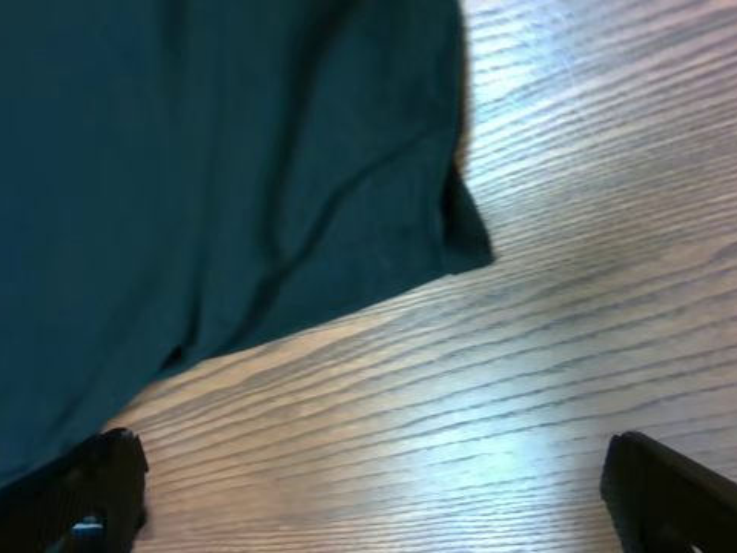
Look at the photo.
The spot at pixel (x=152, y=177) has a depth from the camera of 29.0 cm.
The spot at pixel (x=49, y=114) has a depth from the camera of 30.2 cm.
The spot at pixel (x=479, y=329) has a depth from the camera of 25.3 cm.
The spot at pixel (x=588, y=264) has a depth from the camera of 23.1 cm.
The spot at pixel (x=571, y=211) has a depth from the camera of 22.9 cm.
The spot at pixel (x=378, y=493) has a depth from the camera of 29.2 cm.
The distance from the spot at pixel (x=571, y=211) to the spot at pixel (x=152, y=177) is 23.0 cm.
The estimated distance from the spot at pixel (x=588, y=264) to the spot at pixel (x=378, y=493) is 17.6 cm.
